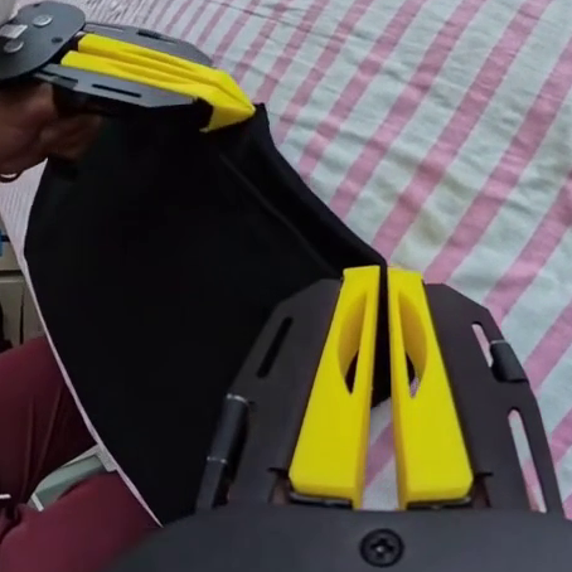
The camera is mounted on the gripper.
What's the distance between the surface at column 504, row 265 and the surface at column 183, row 383? Use cm. Round it. Just the number.
Answer: 26
How far is the surface at column 490, row 24 away from the surface at column 413, row 238? Use cm. Round it. Just the number.
Answer: 15
Where along the depth axis is the surface at column 413, row 238, counting from the camera? Use cm. Round it. Just the number.
Answer: 19
